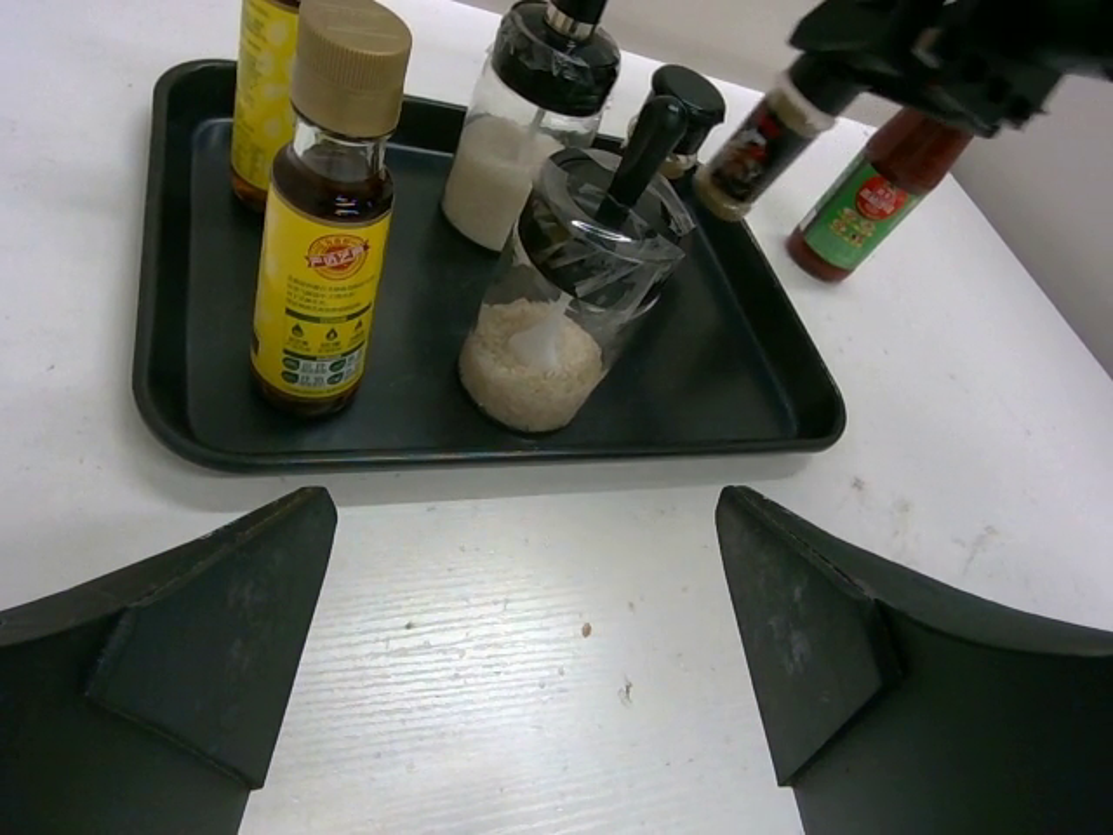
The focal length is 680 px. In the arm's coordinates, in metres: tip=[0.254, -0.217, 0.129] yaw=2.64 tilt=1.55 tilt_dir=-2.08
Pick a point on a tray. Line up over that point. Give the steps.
Tray: pixel (409, 374)
Where the gripper would land: (399, 668)
Offset right in the picture ≈ -0.015 m
Offset up in the picture ≈ 0.129 m
Picture right, in the arm's axes = (cos(yaw), sin(yaw)) = (cos(2.64), sin(2.64)) = (-0.877, 0.481)
Picture up, in the arm's axes = (-sin(yaw), cos(yaw)) = (-0.481, -0.877)
Move = offset right * picture right + offset up * picture up = -0.015 * (-0.877, 0.481) + 0.129 * (-0.481, -0.877) = (-0.049, -0.120) m
Target = tip + move = (0.254, -0.217) + (-0.049, -0.120) = (0.205, -0.337) m
Length of the move = sqrt((-0.049)^2 + (-0.120)^2) = 0.130 m
Lined up already (within 0.02 m)? 0.130 >= 0.02, so no
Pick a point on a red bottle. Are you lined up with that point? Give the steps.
Red bottle: pixel (865, 192)
Where the gripper would land: (399, 668)
Offset right in the picture ≈ 0.244 m
Offset up in the picture ≈ 0.313 m
Picture right, in the arm's axes = (cos(yaw), sin(yaw)) = (cos(2.64), sin(2.64)) = (-0.877, 0.481)
Picture up, in the arm's axes = (-sin(yaw), cos(yaw)) = (-0.481, -0.877)
Move = offset right * picture right + offset up * picture up = 0.244 * (-0.877, 0.481) + 0.313 * (-0.481, -0.877) = (-0.365, -0.157) m
Target = tip + move = (0.254, -0.217) + (-0.365, -0.157) = (-0.111, -0.374) m
Length of the move = sqrt((-0.365)^2 + (-0.157)^2) = 0.397 m
Lined up (within 0.02 m)? 0.397 >= 0.02, so no
